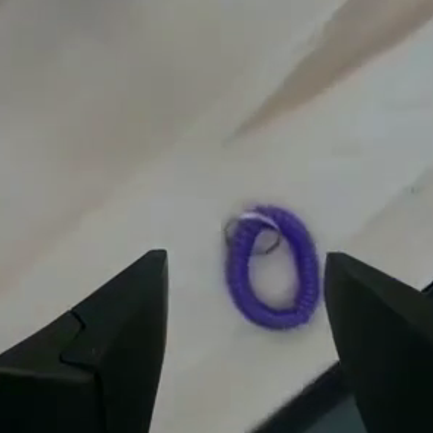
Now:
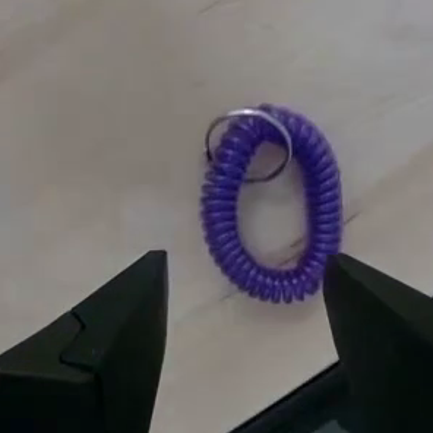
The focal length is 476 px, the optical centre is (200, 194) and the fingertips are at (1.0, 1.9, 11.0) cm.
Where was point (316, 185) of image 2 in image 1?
[301, 253]
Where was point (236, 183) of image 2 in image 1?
[246, 257]
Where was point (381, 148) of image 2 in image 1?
[340, 220]
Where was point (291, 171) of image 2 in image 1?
[283, 246]
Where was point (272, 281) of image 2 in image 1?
[276, 317]
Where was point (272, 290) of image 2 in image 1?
[277, 322]
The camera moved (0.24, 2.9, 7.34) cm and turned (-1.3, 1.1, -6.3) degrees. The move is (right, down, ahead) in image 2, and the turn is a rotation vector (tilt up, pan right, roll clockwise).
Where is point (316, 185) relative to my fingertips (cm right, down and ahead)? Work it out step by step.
Same point in image 1: (301, 253)
Lens distortion: small
Corrected for the turn = (301, 253) rotated by (1.3, -1.1, 6.3) degrees = (285, 252)
Parallax in y = 252 - 185 = 67 px
Pixels from centre = 252 - 194 = 58 px
Depth = (focal length × move down - pixels from centre × move ahead) / parallax = (476 × 2.9 - 58 × 7.34) / 67 = (1380.4 - 425.72) / 67 = 954.68 / 67 = 14.2 cm
Right of the camera = (x - centre x) × depth / focal length = (316 - 200) × 14.2 / 476 = 3.5 cm
Down from the camera = (y - centre y) × depth / focal length = (185 - 194) × 14.2 / 476 = -0.3 cm
Offset = (right, down, depth) - fingertips = (3.5, -0.3, 14.2) - (1.0, 1.9, 11.0) = (2.5, -2.2, 3.2) cm
Would the fingertips close on that exact spot? no
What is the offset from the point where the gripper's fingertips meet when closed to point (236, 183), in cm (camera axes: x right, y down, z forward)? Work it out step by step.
Same point in image 1: (246, 257)
Lens distortion: small
Corrected for the turn = (246, 257) rotated by (1.3, -1.1, 6.3) degrees = (230, 250)
Parallax in y = 250 - 183 = 67 px
Pixels from centre = 250 - 194 = 56 px
Depth = (focal length × move down - pixels from centre × move ahead) / parallax = (476 × 2.9 - 56 × 7.34) / 67 = (1380.4 - 411.04) / 67 = 969.36 / 67 = 14.5 cm
Right of the camera = (x - centre x) × depth / focal length = (236 - 200) × 14.5 / 476 = 1.1 cm
Down from the camera = (y - centre y) × depth / focal length = (183 - 194) × 14.5 / 476 = -0.3 cm
Offset = (right, down, depth) - fingertips = (1.1, -0.3, 14.5) - (1.0, 1.9, 11.0) = (0.1, -2.2, 3.5) cm
Would the fingertips close on that exact spot? no
